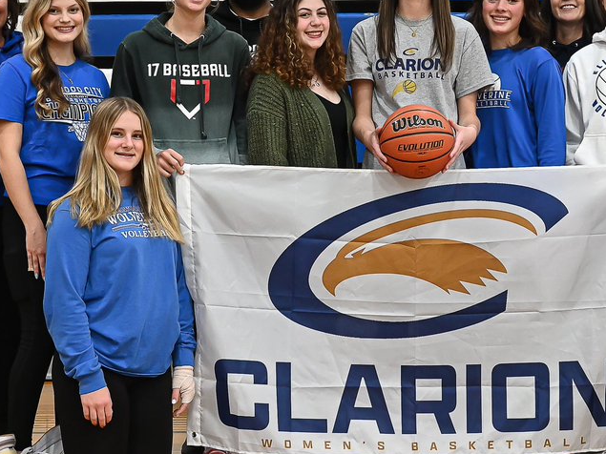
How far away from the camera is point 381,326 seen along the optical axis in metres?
3.09

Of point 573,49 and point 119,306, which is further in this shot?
point 573,49

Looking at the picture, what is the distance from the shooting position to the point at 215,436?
311cm

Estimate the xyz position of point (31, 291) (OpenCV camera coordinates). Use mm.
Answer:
(-811, 192, 3155)

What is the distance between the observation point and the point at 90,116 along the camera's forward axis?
10.3 feet

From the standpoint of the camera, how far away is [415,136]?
9.54 feet

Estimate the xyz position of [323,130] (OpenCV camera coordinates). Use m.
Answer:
(0.06, -0.29, 3.10)

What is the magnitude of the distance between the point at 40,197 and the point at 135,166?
1.19ft

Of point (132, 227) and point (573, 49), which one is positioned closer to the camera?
point (132, 227)

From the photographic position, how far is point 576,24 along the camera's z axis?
349 cm

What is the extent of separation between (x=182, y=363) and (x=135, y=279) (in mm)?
296

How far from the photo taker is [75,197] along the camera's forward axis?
2867 millimetres

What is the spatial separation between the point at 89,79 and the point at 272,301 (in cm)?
88

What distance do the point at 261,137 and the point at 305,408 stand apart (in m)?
0.82

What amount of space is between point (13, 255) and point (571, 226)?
1.69 metres

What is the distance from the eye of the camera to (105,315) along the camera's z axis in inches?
113

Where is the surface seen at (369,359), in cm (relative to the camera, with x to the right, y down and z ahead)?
(20, 40, 309)

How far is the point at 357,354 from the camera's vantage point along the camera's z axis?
3089 mm

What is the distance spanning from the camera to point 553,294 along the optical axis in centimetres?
308

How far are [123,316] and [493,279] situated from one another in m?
1.09
